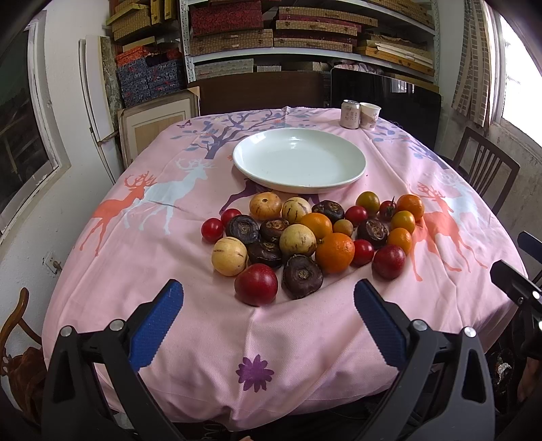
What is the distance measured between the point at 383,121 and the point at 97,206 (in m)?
1.669

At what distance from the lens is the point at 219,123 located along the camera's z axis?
2.074ft

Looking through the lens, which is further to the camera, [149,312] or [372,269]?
[372,269]

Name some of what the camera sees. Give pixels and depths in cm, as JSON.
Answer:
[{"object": "empty white plate", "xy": [300, 159], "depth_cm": 40.7}, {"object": "bench", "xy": [203, 339], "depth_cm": 16.4}, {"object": "fruits", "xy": [305, 237], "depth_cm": 21.4}]

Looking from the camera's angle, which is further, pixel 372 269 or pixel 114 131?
pixel 114 131

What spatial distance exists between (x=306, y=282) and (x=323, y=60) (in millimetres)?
1558

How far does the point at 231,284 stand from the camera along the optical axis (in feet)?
0.702

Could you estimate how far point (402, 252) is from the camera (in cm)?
19.4

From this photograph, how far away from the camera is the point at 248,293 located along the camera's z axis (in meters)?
0.182

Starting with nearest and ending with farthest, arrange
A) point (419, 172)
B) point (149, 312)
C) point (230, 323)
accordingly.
point (149, 312) → point (230, 323) → point (419, 172)

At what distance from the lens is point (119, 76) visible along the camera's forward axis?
0.978 m

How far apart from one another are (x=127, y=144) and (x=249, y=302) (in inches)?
61.56

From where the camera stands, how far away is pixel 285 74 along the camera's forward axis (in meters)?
1.089

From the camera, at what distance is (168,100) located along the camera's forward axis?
3.612 feet

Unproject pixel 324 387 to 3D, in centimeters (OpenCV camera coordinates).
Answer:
(4.5, 13.1, 12.4)

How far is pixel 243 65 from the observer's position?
3.547 feet

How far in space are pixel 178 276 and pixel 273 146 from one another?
0.348m

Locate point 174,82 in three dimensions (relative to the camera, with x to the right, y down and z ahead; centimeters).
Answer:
(-66.1, -99.9, 111.8)
